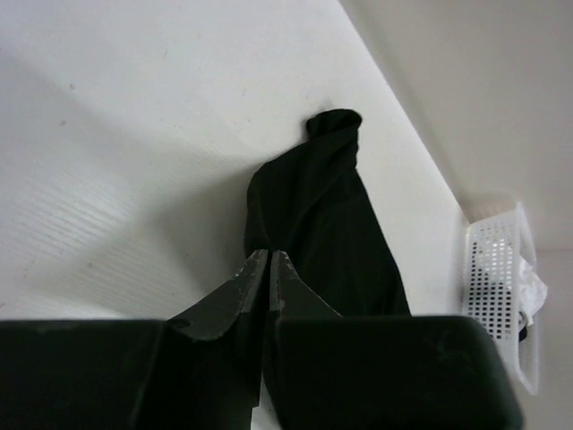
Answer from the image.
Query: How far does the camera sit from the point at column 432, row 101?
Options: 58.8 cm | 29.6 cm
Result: 58.8 cm
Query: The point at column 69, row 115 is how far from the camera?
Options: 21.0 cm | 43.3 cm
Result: 21.0 cm
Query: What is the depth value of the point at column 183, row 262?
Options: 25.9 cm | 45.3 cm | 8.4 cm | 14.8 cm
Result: 25.9 cm
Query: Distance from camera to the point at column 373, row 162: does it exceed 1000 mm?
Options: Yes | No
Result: No
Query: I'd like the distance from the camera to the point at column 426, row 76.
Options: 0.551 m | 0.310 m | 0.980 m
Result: 0.551 m
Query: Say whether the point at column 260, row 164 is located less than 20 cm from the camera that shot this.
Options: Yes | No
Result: No
